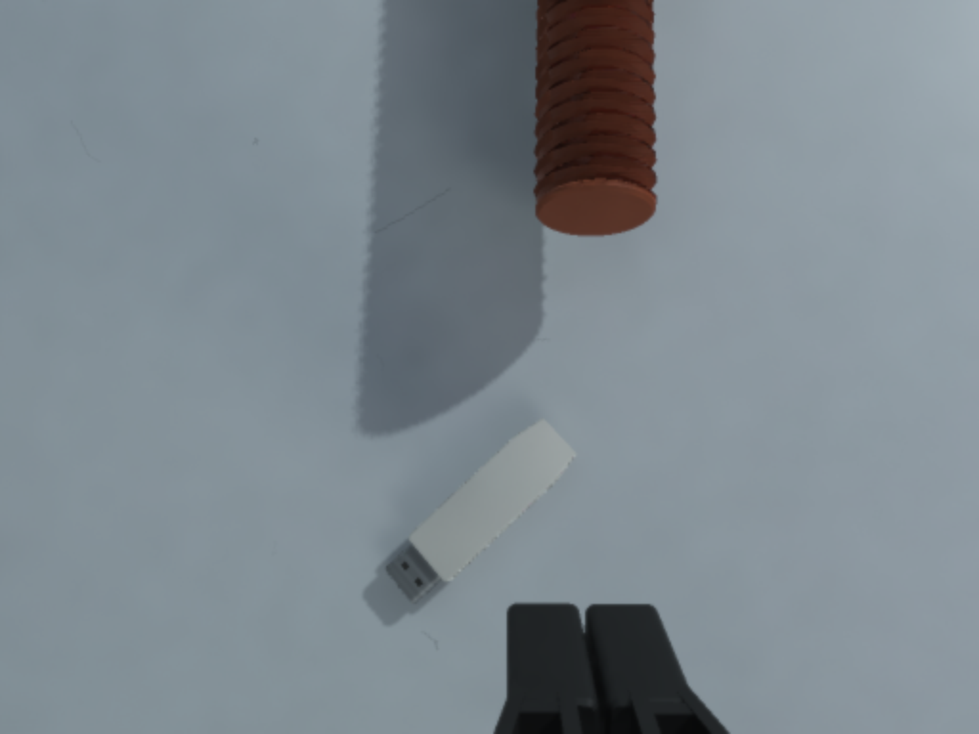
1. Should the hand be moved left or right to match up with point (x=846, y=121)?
right
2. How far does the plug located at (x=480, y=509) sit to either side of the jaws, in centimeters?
left: 1.4 centimeters
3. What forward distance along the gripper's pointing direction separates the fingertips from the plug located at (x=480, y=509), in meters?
0.031 meters
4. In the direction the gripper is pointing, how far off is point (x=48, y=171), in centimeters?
7.3 centimeters
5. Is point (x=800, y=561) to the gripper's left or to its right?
right
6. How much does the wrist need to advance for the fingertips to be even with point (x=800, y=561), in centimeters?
2.6 centimeters
